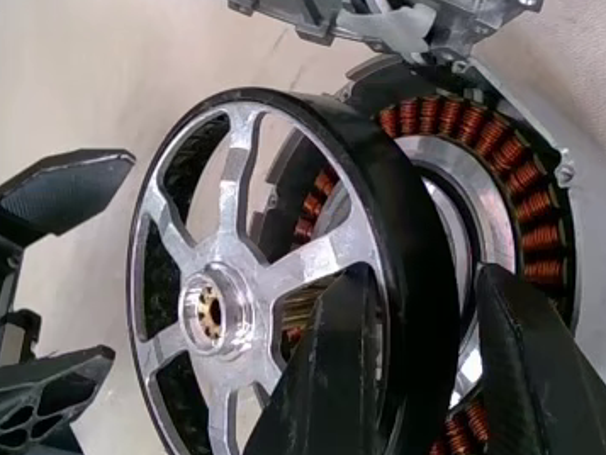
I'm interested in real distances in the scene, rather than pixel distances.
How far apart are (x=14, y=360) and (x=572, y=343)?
0.653 ft

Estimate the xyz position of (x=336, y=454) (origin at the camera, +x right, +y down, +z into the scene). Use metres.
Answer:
(0.003, 0.021, 0.065)

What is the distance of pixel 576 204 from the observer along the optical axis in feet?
0.368

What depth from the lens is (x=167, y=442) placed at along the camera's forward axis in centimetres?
14.4

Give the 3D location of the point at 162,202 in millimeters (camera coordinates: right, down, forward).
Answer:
(-28, -5, 139)

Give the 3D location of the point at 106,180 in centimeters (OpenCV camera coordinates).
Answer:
(-6.5, -1.6, 22.8)

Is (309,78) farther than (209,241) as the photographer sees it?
Yes

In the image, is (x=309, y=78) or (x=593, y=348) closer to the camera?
(x=593, y=348)

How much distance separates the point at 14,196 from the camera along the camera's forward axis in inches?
8.80

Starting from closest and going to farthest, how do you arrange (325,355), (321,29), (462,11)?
(325,355), (462,11), (321,29)

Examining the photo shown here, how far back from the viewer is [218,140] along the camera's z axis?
136 millimetres

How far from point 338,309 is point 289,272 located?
0.027 m

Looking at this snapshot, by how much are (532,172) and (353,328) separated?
2.17 inches

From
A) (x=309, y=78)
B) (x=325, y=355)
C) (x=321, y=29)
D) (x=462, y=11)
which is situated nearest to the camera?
(x=325, y=355)

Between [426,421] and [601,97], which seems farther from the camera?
[601,97]

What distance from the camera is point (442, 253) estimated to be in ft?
0.322

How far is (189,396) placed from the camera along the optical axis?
0.146 m

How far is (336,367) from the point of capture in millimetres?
74

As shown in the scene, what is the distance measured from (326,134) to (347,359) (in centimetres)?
3.9

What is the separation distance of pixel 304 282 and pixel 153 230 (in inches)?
2.08

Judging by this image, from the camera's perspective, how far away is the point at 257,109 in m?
0.116

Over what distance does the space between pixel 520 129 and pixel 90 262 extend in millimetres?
244

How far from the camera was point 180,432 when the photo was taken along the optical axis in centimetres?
14.3
